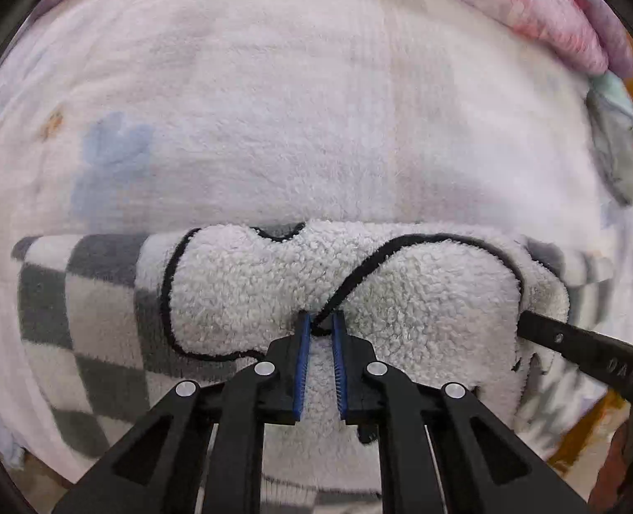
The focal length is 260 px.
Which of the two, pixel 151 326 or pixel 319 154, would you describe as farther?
pixel 319 154

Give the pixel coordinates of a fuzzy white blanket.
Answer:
[280,115]

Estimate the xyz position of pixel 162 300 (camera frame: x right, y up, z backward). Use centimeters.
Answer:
(-6.6, -1.8, -9.4)

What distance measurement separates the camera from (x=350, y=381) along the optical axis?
66 mm

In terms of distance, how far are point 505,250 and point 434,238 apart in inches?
1.68

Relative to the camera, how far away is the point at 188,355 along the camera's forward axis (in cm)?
9.6

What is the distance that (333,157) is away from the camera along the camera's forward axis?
0.388 feet

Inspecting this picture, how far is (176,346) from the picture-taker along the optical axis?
0.314ft

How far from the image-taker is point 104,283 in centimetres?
9.4

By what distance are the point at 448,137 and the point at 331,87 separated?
74 mm

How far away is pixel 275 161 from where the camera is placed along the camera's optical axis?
0.116 meters

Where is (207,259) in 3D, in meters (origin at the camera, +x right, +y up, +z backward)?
(-0.044, -0.001, -0.096)

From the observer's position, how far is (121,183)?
0.105m

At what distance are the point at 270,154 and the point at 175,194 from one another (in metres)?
0.052

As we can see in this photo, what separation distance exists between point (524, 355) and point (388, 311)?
9.8cm

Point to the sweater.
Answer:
[94,322]

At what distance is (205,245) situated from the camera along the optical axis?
9.8cm
